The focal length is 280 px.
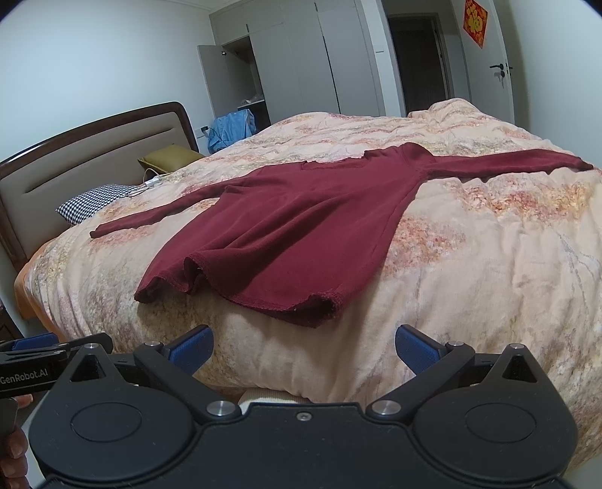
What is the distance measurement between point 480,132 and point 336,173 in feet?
1.849

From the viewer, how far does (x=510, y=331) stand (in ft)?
0.618

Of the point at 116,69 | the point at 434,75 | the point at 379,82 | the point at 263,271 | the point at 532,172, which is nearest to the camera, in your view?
the point at 263,271

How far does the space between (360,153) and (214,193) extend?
40.8cm

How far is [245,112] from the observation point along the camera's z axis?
2654 mm

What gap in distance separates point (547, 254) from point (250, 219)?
15.99 inches

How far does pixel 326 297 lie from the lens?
0.737 feet

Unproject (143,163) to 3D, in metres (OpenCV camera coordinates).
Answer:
(-1.149, -0.688, 1.678)

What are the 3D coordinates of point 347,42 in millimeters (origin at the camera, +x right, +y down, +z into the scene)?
(439, -2328, 2337)

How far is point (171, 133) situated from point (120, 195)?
1138 mm

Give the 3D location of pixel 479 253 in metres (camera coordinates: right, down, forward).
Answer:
(0.181, -0.007, 0.256)

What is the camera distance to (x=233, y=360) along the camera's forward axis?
27.5 cm

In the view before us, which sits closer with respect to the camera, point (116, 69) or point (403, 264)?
point (403, 264)

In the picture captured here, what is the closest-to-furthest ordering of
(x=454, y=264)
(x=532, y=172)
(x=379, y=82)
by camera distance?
(x=454, y=264) < (x=532, y=172) < (x=379, y=82)

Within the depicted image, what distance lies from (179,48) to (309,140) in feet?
7.769

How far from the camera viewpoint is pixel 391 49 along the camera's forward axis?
227.2 centimetres

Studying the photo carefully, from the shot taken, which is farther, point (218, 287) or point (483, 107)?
point (483, 107)

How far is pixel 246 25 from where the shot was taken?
2442 millimetres

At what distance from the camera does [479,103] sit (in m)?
2.182

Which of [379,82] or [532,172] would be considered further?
[379,82]

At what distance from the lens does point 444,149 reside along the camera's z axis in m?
0.628

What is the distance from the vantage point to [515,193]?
1.146 feet

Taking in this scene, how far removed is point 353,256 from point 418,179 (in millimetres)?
236
